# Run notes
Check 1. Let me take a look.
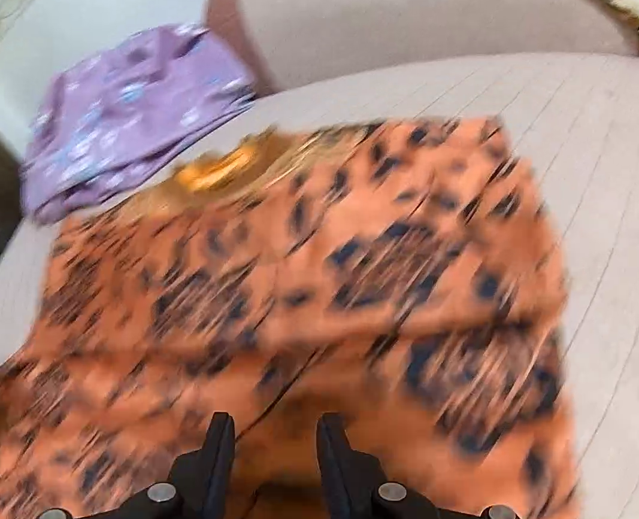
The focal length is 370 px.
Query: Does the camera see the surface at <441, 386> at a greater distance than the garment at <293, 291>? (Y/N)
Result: N
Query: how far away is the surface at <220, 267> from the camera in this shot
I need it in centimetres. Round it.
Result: Estimated at 24 centimetres.
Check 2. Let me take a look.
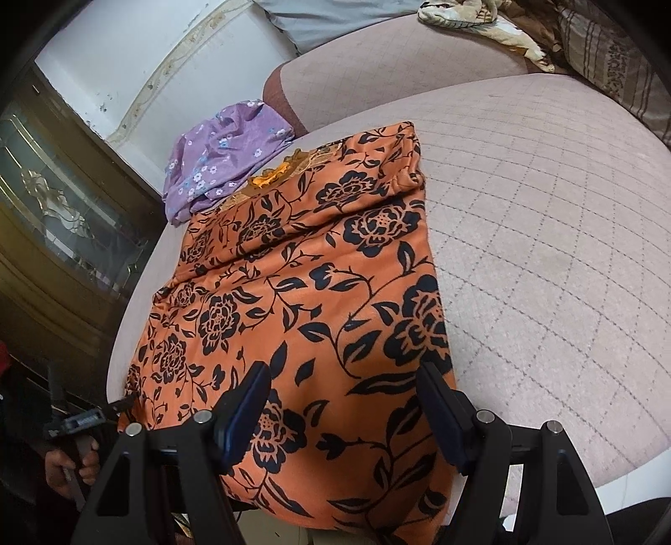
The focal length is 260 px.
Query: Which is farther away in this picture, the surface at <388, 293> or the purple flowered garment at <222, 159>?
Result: The purple flowered garment at <222, 159> is the farther one.
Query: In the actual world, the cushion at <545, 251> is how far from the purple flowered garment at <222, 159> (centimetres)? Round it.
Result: Somewhere around 68 centimetres.
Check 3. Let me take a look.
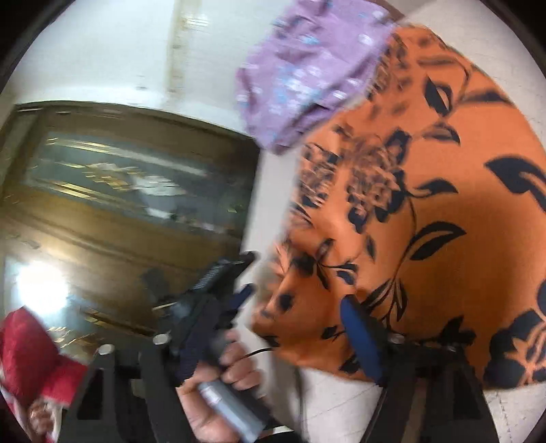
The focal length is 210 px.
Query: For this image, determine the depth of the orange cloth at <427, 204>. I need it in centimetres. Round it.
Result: Roughly 9 centimetres from the viewpoint.
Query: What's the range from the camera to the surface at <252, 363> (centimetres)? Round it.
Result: Its depth is about 18 centimetres.
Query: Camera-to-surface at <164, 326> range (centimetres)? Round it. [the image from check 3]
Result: The camera is 17 centimetres from the surface at <164, 326>.
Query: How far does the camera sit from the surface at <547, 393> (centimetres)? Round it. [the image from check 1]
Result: The camera is 13 centimetres from the surface at <547, 393>.
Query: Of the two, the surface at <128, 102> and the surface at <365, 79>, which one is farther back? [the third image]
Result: That's the surface at <128, 102>.
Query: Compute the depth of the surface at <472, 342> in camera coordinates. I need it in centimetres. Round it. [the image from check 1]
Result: The surface at <472, 342> sits about 16 centimetres away.
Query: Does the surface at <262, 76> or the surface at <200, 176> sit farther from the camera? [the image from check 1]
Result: I think the surface at <262, 76>.
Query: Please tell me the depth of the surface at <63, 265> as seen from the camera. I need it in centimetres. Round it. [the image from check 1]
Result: Depth: 32 centimetres.
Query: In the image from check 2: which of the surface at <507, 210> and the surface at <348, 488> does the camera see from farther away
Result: The surface at <507, 210> is farther.
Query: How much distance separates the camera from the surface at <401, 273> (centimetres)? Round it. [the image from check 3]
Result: Around 10 centimetres.
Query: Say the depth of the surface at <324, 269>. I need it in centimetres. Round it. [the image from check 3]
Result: Estimated at 16 centimetres.
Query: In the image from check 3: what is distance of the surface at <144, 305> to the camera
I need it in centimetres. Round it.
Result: Around 72 centimetres.
